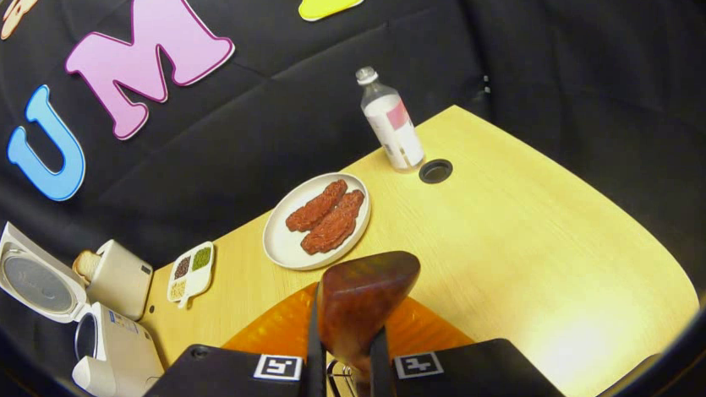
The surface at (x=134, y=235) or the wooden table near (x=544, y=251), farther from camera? My answer is the surface at (x=134, y=235).
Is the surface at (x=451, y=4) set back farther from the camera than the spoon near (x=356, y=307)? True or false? True
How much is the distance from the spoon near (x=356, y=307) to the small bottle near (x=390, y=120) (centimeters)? Approximately 35.2 cm.
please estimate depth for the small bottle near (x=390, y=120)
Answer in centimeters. 38.4 cm from the camera.
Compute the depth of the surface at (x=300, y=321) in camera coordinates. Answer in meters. About 0.104 m from the camera.
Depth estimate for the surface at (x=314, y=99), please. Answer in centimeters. Somewhere near 57.7 cm.
